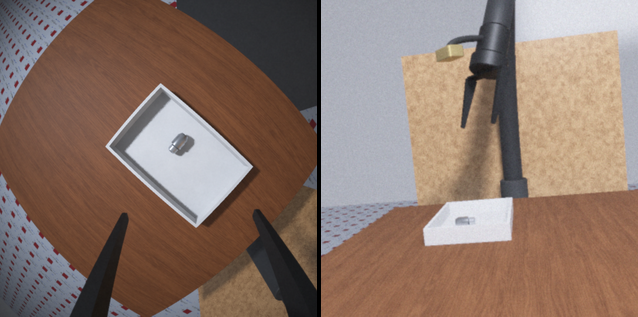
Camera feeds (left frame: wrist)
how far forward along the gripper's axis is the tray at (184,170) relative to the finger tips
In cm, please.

roughly 19.3cm

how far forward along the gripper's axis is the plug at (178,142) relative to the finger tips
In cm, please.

roughly 19.2cm

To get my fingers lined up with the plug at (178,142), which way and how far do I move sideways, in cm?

left: 1.1cm

